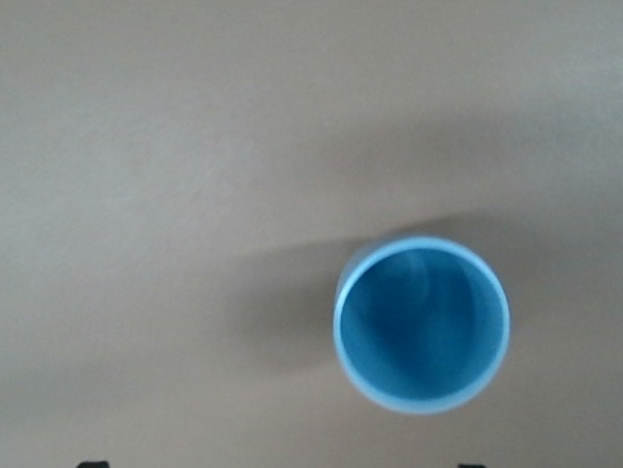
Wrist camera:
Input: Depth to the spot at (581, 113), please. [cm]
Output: Around 34.8 centimetres.
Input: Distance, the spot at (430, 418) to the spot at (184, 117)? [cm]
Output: I get 24.0 centimetres.
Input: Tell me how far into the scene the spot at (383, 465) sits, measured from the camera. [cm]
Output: Roughly 36.9 centimetres.
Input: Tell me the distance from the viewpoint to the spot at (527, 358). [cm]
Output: 36.3 centimetres, roughly.
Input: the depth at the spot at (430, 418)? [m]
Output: The camera is 0.366 metres from the spot at (430, 418).
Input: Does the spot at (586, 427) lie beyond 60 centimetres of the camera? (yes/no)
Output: No.
